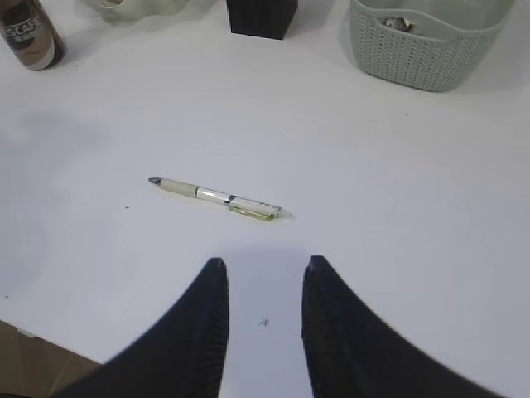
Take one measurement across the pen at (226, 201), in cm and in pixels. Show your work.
Real span ≈ 14.5 cm
Opposite edges: (149, 182), (285, 217)
Apparent span = sqrt((285 - 149)^2 + (217 - 182)^2) = 140 px
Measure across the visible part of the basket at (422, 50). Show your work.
Real span ≈ 17.0 cm
Opposite edges: (342, 46), (492, 46)
Apparent span = 492 - 342 = 150 px
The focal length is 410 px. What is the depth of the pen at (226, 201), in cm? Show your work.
Distance = focal length * real span / apparent span = 410 * 14.5 / 140 = 42.5 cm
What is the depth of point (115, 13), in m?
0.552
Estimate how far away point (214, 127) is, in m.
0.448
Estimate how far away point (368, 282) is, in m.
0.339
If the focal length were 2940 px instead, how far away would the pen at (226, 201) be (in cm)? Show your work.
Distance = focal length * real span / apparent span = 2940 * 14.5 / 140 = 304.5 cm
